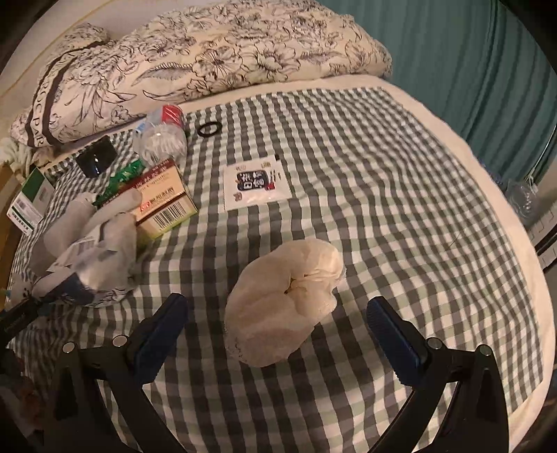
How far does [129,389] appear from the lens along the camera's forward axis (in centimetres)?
3.8

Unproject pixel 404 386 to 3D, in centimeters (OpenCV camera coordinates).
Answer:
(8.5, 10.3, 9.9)

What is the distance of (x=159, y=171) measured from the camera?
7.61 inches

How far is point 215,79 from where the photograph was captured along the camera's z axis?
343 millimetres

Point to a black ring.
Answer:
(209, 128)

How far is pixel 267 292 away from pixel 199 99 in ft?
1.477

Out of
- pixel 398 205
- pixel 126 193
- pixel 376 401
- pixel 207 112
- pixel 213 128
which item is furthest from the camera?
pixel 207 112

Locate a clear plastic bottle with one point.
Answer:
(164, 135)

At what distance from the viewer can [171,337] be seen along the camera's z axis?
0.080 meters

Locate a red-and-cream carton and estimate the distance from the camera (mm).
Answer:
[164,199], 168 mm

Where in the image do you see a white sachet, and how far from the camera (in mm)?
[256,186], 208 mm

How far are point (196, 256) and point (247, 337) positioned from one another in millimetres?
88

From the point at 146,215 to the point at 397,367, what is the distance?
0.203 meters

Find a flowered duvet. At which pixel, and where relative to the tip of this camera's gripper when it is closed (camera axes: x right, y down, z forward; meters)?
[243, 53], offset (-0.074, -0.415, 0.199)

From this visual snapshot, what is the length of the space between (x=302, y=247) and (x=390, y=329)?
0.076 meters

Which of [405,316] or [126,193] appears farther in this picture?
[126,193]

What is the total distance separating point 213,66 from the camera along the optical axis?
1.069 ft

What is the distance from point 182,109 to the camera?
0.357 meters

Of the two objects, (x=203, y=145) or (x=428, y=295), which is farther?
(x=203, y=145)

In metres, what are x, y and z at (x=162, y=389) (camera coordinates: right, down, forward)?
(-0.083, 0.111, 0.107)

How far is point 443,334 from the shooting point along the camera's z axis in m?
0.117

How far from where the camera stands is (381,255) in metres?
0.163
